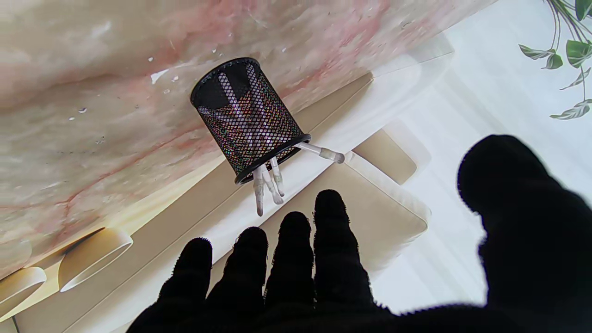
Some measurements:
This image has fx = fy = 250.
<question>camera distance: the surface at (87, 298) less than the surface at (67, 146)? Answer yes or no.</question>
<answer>No.</answer>
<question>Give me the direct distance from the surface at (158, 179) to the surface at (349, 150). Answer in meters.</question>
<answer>0.372 m.</answer>
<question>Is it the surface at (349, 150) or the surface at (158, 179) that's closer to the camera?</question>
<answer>The surface at (158, 179).</answer>
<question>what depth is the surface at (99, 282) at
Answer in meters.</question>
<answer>0.410 m.</answer>
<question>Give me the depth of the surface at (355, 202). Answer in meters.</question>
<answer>0.518 m.</answer>
